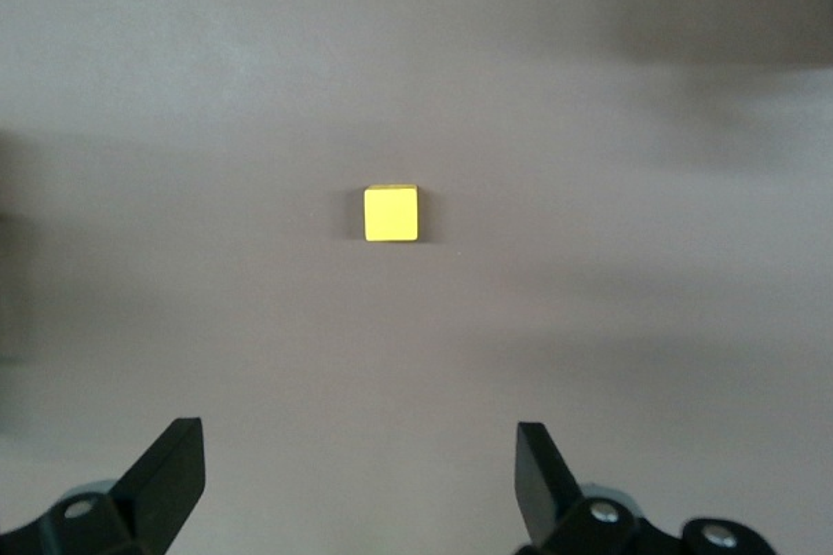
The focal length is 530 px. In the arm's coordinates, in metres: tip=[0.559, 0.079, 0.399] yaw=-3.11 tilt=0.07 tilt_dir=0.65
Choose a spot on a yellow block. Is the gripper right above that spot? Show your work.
Yellow block: pixel (391, 204)
Spot straight below the gripper: (409, 237)
Error right in the image ≈ -0.015 m
Error up in the image ≈ 0.040 m
Image right, in the arm's axes = (cos(yaw), sin(yaw)) = (cos(-3.11), sin(-3.11)) = (-1.000, -0.032)
Image up, in the arm's axes = (-sin(yaw), cos(yaw)) = (0.032, -1.000)
Move = error right × image right + error up × image up = -0.015 × (-1.000, -0.032) + 0.040 × (0.032, -1.000) = (0.016, -0.040) m
Target = tip + move = (0.559, 0.079) + (0.016, -0.040) = (0.575, 0.039) m
Distance to move = √(0.016² + (-0.040)²) = 0.043 m
Lined up (within 0.02 m)? 0.043 ≥ 0.02, so no
